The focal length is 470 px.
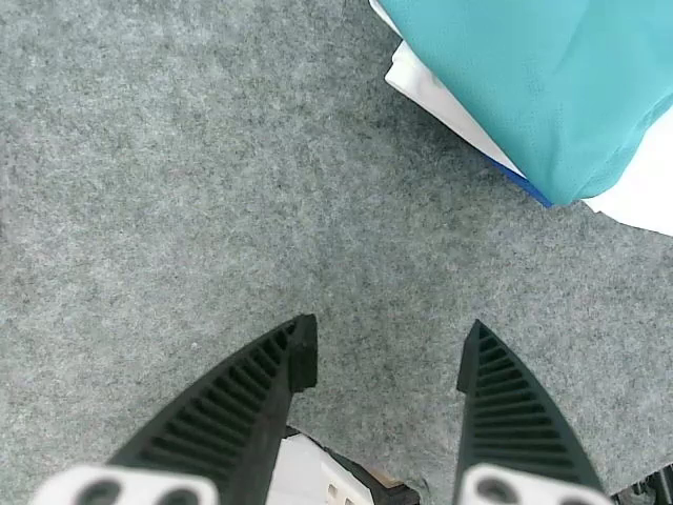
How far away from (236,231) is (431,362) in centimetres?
11.6

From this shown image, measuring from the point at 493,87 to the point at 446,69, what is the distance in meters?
0.02

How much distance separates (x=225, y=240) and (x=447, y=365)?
0.13 metres

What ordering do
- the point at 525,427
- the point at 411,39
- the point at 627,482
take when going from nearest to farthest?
the point at 525,427
the point at 411,39
the point at 627,482

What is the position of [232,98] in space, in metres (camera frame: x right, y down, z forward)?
(-0.054, -0.073, 0.223)

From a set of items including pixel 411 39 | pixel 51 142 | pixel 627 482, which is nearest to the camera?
pixel 411 39

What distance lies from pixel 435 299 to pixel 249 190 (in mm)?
106

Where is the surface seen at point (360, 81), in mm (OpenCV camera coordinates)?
(6, -82, 227)

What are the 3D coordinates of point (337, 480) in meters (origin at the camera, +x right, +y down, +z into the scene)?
(-0.005, 0.108, 0.226)

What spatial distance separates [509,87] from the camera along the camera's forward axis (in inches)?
6.83

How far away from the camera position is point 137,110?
0.724 ft

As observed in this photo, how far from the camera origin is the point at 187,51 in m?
0.22

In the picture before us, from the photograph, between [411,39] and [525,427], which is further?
[411,39]

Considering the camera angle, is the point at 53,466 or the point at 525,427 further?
the point at 53,466

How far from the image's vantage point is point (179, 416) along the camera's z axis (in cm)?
8.9

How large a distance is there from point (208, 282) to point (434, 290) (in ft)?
0.36

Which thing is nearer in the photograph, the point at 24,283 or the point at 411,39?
the point at 411,39

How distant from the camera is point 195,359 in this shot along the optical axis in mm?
231

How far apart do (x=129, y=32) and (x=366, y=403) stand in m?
0.21

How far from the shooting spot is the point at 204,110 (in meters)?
0.22

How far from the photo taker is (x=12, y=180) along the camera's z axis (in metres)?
0.22

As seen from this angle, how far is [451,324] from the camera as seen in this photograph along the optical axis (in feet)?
0.78

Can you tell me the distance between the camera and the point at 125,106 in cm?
22.0
